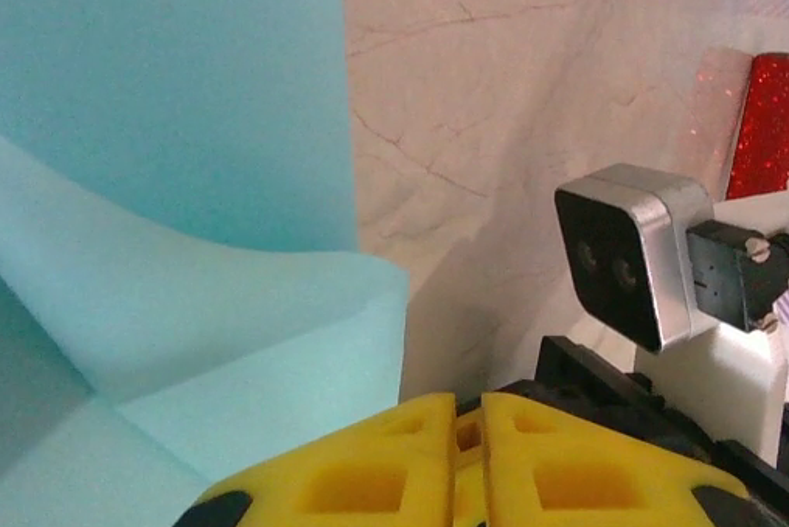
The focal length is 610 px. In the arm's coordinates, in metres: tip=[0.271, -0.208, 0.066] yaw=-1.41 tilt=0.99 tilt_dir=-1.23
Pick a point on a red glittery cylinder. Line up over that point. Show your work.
Red glittery cylinder: at (768, 123)
Where the gripper would land: (286, 346)
Gap right in the image: about 0.410 m
Gap up in the image: about -0.021 m, after correcting for the viewing angle (in raw pixels, the point is above the landing spot)
Image right, in the arm's axes = (cos(yaw), sin(yaw)) = (cos(-1.41), sin(-1.41)) = (0.160, -0.987)
Image up, in the arm's axes = (-sin(yaw), cos(yaw)) = (0.987, 0.160)
Move = gap right * image right + gap up * image up = 0.410 * (0.160, -0.987) + (-0.021) * (0.987, 0.160) = (0.045, -0.408) m
New position = tip + move = (0.271, -0.208) + (0.045, -0.408) = (0.316, -0.616) m
Length of the move = sqrt(0.045^2 + (-0.408)^2) = 0.410 m
Lined up to begin with (within 0.02 m)? 0.410 >= 0.02, so no
